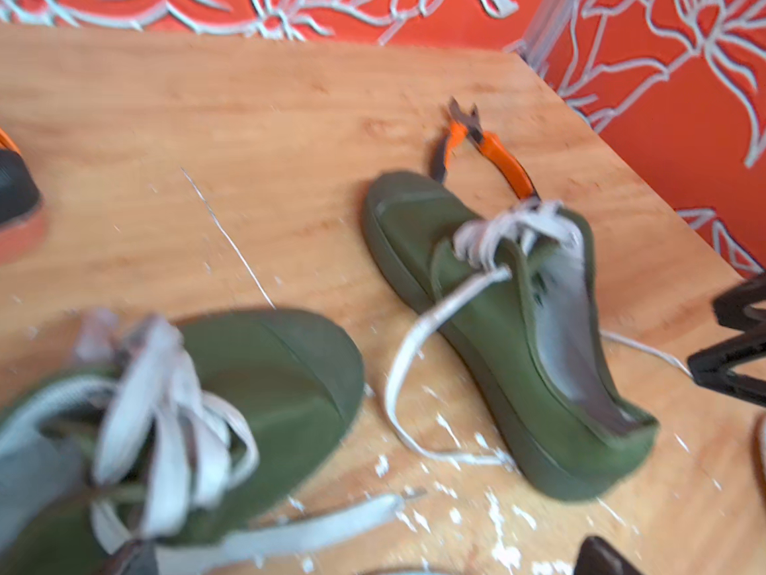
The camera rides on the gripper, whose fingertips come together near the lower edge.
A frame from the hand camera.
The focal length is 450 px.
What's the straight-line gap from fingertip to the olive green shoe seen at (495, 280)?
7.9 inches

